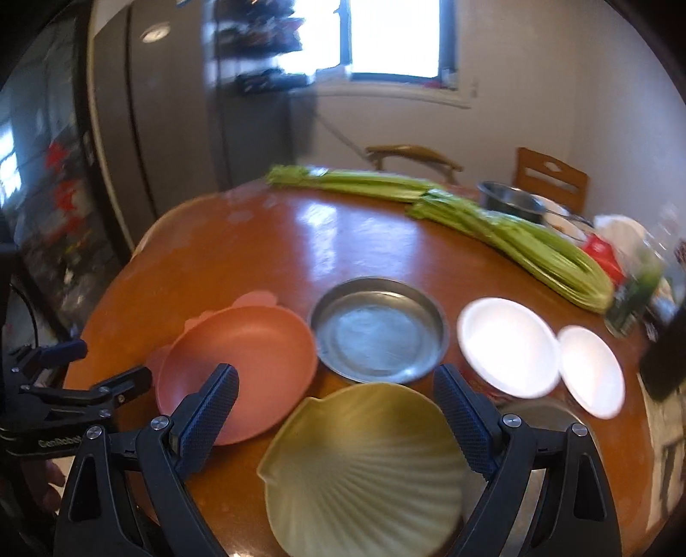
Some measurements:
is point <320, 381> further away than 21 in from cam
No
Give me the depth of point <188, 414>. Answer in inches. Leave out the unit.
2.8
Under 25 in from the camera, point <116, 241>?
No
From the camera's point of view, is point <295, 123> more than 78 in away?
No
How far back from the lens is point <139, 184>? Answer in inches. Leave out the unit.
36.7
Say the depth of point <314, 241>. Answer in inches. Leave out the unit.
15.9
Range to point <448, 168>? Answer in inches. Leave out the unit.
45.6
